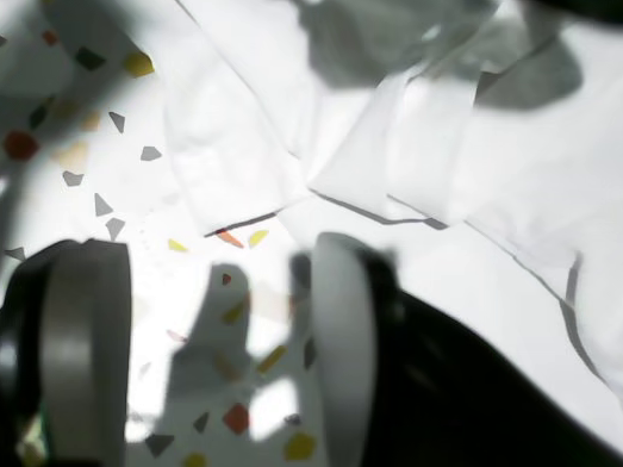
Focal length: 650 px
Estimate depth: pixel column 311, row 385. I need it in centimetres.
~25.5cm
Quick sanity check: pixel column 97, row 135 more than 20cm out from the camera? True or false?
true
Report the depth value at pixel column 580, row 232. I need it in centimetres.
~28.5cm
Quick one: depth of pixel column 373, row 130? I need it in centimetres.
~27.3cm
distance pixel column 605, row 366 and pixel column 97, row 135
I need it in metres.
~0.223m
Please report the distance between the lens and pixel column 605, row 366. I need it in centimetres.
~27.1cm
